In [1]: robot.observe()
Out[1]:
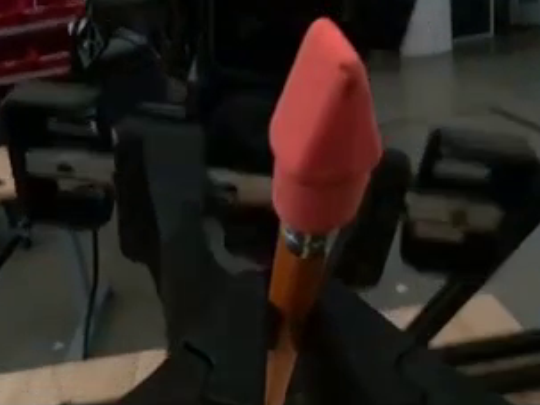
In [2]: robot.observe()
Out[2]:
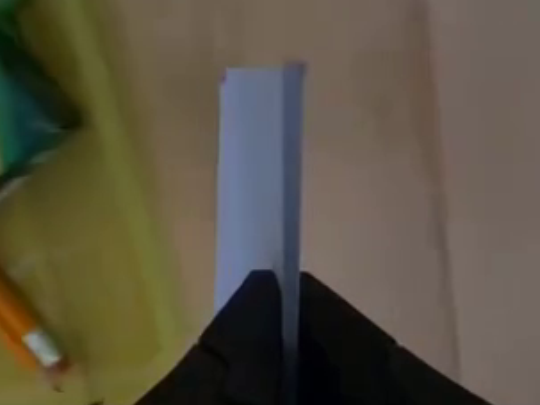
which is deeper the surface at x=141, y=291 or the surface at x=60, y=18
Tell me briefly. The surface at x=141, y=291 is the farther one.
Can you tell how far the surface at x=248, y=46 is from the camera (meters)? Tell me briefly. Around 0.178 m.
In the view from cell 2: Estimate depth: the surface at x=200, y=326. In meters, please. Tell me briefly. The depth is 0.204 m.
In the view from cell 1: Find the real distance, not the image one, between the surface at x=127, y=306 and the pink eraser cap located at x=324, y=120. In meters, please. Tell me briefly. approx 2.657 m
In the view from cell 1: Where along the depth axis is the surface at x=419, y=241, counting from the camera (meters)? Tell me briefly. Looks like 0.217 m.
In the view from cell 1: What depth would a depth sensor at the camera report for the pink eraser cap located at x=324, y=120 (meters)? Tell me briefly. About 0.066 m from the camera.
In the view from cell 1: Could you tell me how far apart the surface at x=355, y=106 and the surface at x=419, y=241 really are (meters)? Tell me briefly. Around 0.161 m, point to point.
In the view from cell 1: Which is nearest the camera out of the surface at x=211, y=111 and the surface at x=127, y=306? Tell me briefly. The surface at x=211, y=111 is closer to the camera.
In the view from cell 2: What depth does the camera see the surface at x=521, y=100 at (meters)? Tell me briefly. Looks like 0.188 m.
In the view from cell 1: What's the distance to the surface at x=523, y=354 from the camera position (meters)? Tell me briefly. The depth is 0.634 m.
